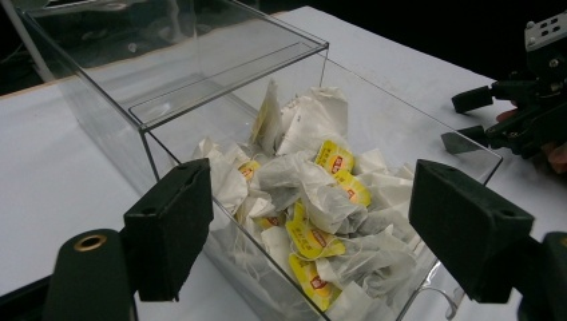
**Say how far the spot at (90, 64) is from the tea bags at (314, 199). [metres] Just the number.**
0.264

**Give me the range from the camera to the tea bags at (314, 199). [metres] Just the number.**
0.150

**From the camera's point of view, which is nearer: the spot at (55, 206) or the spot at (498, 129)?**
spot at (55, 206)

